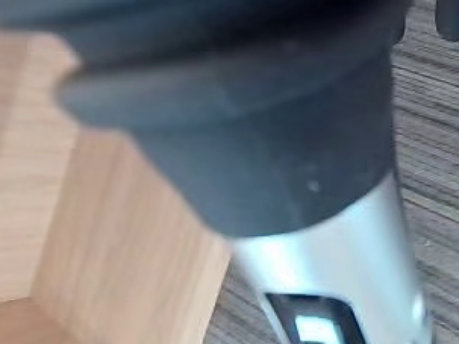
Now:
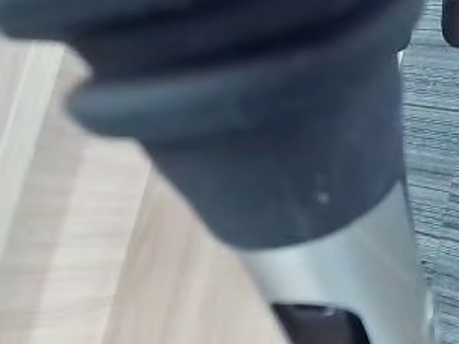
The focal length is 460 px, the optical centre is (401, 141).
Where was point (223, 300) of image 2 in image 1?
[143, 192]
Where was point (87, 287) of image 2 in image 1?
[37, 166]
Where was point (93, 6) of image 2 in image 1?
on the gripper
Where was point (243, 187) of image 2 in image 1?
on the gripper
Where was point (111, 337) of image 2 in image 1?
[60, 210]
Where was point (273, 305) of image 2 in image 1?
on the gripper
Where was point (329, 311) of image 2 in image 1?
on the gripper
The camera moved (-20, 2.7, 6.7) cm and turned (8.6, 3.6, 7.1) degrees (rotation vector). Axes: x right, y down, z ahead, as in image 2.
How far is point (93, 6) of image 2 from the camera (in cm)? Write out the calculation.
In image 1: it moves with the camera, so can't triangulate
Estimated depth ~ 4.5 cm
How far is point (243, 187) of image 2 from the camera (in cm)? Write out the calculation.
In image 1: it moves with the camera, so can't triangulate
Estimated depth ~ 5.8 cm
